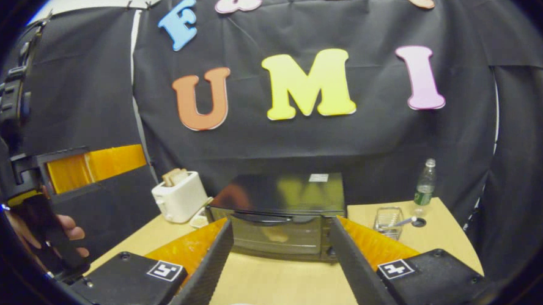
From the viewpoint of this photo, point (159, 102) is 838 mm away.
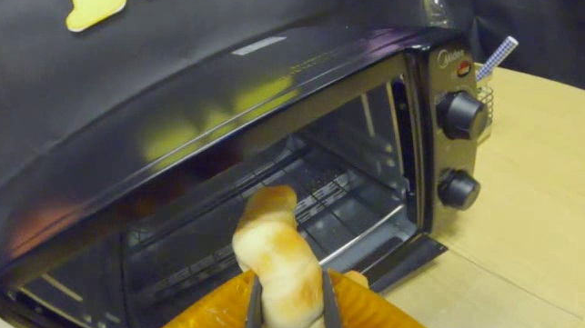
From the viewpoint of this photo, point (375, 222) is 228 mm away.
